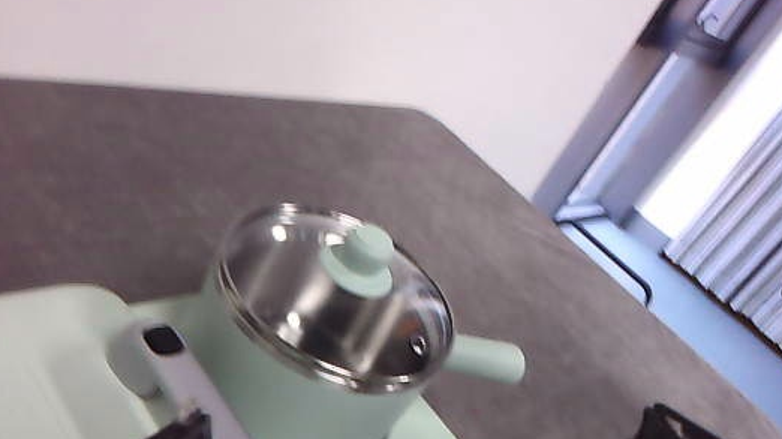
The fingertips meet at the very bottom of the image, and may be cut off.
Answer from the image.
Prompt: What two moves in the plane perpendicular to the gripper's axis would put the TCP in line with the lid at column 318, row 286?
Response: left 65mm, then down 79mm

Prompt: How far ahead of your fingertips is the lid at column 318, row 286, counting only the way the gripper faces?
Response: 261mm

